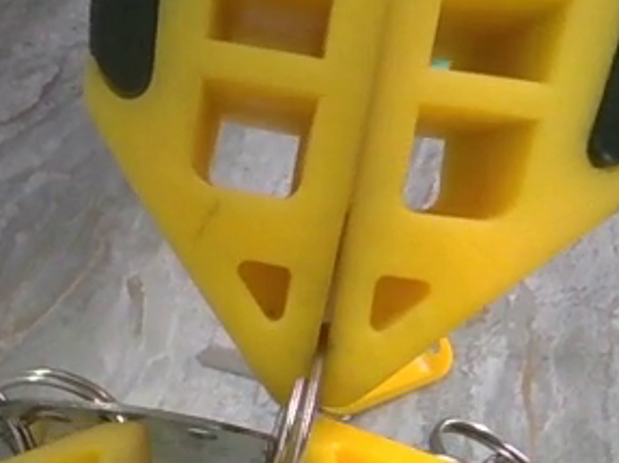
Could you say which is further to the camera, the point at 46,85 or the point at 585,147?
the point at 46,85

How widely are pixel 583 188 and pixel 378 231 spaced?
1.8cm

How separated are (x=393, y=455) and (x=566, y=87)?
3.7 centimetres

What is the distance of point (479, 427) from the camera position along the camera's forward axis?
0.882 ft

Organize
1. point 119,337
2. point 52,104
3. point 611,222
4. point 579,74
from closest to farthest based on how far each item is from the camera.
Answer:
1. point 579,74
2. point 119,337
3. point 611,222
4. point 52,104

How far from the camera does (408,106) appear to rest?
0.247 feet

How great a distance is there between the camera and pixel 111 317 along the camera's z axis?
0.293 meters

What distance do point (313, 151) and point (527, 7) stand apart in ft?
0.075

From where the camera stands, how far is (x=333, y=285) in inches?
3.26

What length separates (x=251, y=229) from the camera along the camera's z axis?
0.079 meters

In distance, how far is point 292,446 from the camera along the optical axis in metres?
0.084

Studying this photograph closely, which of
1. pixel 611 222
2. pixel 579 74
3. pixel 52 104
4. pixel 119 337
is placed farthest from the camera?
pixel 52 104

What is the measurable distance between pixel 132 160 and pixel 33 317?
0.234 m

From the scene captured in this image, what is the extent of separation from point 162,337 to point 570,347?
0.432 ft

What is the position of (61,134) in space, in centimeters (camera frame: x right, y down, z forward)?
(-10.4, -4.1, 34.5)

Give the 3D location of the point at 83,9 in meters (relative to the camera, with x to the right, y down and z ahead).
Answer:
(-0.109, -0.107, 0.393)

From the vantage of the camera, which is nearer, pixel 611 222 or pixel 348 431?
pixel 348 431

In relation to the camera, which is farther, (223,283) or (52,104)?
(52,104)

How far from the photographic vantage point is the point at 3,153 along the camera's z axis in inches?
13.34

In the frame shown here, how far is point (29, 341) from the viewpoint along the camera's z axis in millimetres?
288

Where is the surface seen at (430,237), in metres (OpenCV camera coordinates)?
(0.011, 0.000, 0.080)

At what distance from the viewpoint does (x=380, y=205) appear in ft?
0.257
